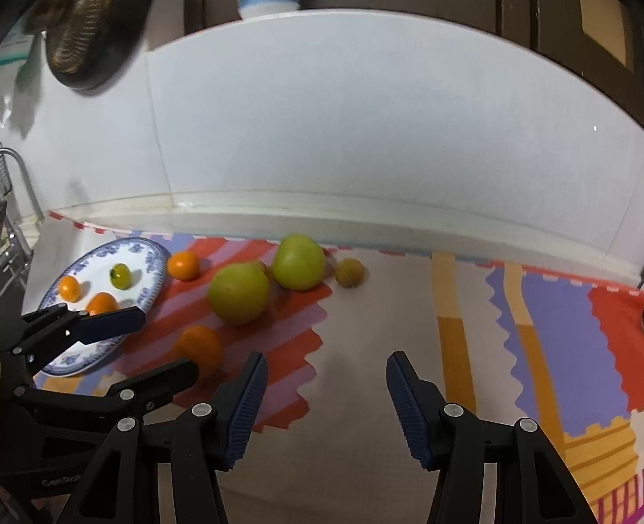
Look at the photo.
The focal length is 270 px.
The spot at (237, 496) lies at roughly 11 cm from the camera.
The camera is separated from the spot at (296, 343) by 21 cm.
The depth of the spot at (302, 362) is 19 cm.
